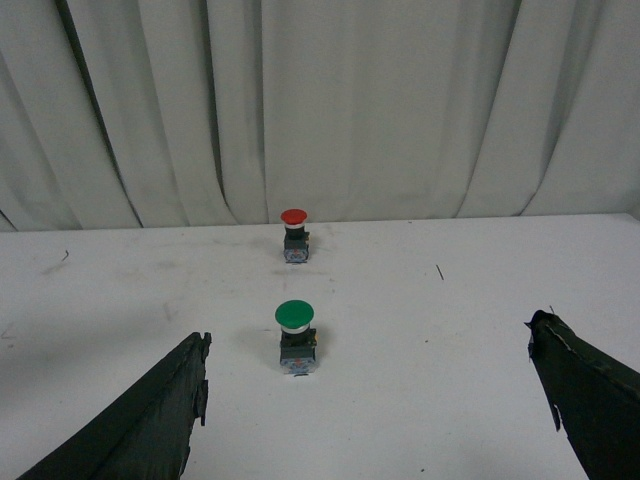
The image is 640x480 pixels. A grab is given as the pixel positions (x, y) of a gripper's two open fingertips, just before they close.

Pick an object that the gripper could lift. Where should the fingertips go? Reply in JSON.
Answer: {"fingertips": [[267, 232], [321, 234]]}

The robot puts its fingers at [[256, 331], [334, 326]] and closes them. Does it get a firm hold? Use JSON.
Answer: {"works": true}

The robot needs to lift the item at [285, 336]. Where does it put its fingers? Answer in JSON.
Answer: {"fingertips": [[266, 336], [324, 332]]}

